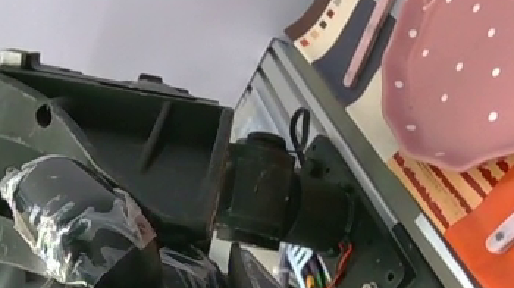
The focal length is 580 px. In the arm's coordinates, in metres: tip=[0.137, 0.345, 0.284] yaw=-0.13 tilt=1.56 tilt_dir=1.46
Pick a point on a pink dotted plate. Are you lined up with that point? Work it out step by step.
Pink dotted plate: at (513, 16)
Where the gripper would land if lowered straight down: (167, 260)
Error right in the image ≈ 0.009 m
Error up in the image ≈ 0.253 m
Image right, in the arm's axes = (cos(yaw), sin(yaw)) = (cos(-0.13), sin(-0.13)) = (0.992, -0.130)
Image up, in the arm's axes = (-sin(yaw), cos(yaw)) = (0.130, 0.992)
Move = error right × image right + error up × image up = 0.009 × (0.992, -0.130) + 0.253 × (0.130, 0.992) = (0.042, 0.250) m
Goal = tip + move = (0.137, 0.345) + (0.042, 0.250) = (0.179, 0.595) m
Length of the move = √(0.042² + 0.250²) = 0.254 m
Lined up (within 0.02 m)? 0.254 ≥ 0.02, so no
